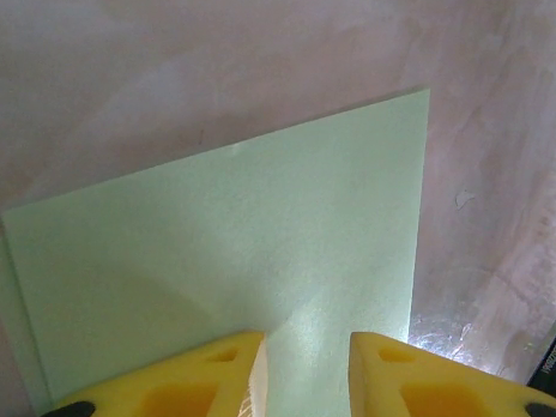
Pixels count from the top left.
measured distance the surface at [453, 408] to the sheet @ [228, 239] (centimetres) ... 4.5
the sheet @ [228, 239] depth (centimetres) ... 8.3
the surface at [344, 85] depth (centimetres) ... 9.3
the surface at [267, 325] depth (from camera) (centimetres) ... 9.9
